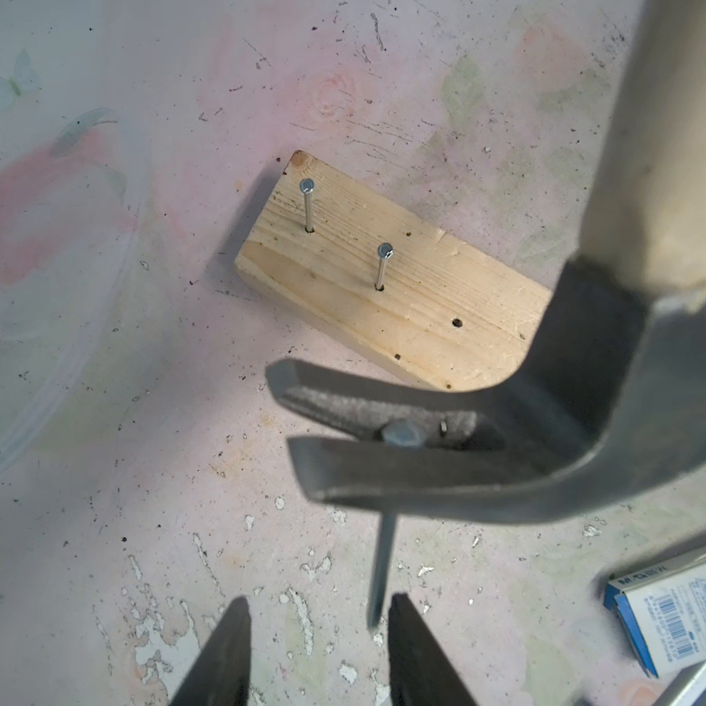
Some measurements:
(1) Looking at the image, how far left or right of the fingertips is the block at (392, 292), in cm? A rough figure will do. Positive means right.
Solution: 4
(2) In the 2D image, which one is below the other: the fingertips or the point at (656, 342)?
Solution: the fingertips
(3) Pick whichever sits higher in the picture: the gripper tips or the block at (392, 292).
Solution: the block at (392, 292)
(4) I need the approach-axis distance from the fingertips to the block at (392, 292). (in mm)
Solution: 162
